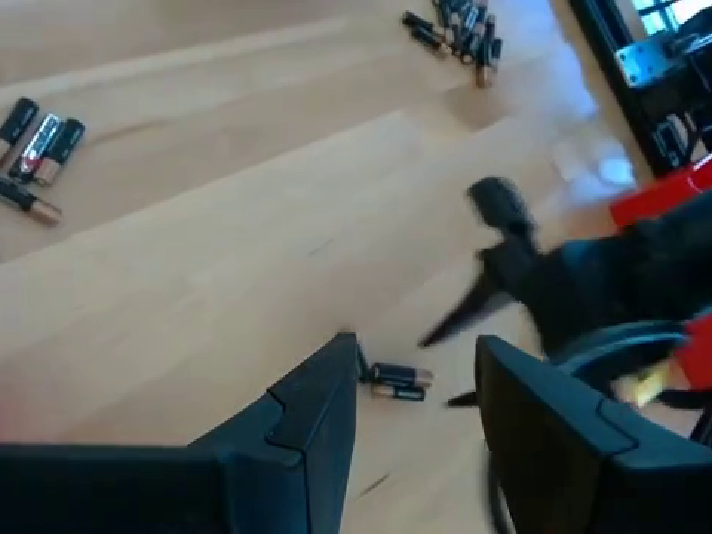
> Q: distance between the point at column 527, row 340 and the point at column 556, row 66, in cm? A rough figure will do. Number only.
34
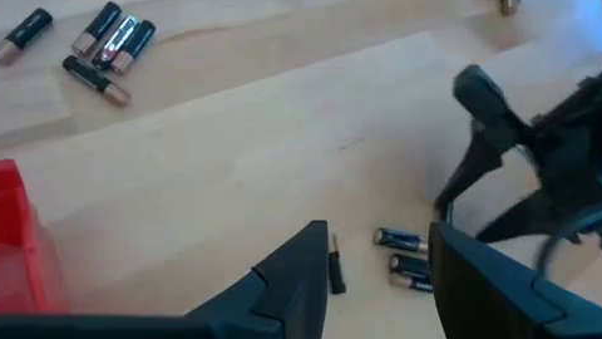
> Q: distance between the point at column 418, row 4 and the point at column 260, row 296, in cm? A rough figure will do. Number only.
40
